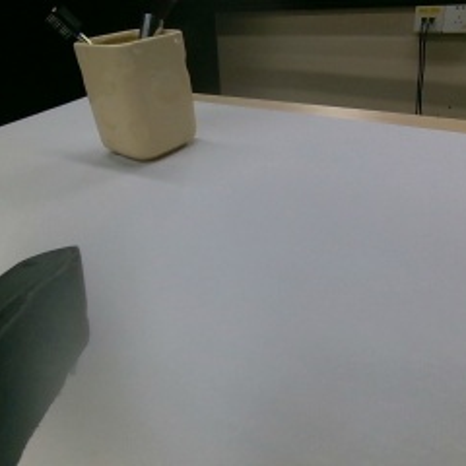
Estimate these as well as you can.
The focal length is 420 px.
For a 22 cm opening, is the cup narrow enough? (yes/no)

yes

